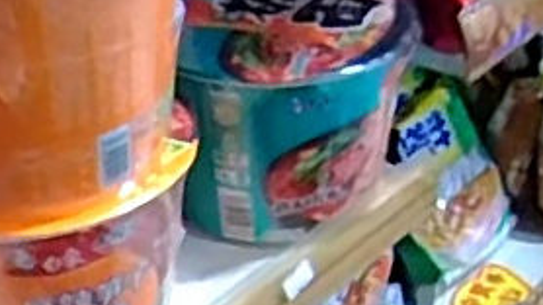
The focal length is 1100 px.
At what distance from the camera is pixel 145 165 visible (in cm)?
43.5

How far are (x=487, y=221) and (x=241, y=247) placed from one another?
380mm

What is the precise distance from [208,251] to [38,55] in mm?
238

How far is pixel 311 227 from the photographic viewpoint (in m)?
0.569

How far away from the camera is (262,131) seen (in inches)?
21.09

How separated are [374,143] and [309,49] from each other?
6.1 centimetres

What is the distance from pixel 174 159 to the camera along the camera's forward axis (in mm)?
457

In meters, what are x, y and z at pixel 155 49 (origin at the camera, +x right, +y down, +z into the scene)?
(-0.044, -0.038, 0.414)

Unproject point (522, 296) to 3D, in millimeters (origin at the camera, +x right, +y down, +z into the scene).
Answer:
(196, 113, 879)

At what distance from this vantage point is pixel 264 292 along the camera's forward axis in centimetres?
53.5

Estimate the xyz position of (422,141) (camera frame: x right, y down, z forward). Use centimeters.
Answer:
(12.0, -0.8, 89.6)

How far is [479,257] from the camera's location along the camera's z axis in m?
0.892

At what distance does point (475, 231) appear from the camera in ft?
2.952

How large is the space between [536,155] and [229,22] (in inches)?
16.62

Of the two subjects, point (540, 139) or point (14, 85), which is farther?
point (540, 139)

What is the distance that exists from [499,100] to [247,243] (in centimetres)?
39.8

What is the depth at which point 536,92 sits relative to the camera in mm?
910

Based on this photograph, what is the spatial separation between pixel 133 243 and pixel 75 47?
9.8 centimetres

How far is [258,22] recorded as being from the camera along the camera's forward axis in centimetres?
57.6
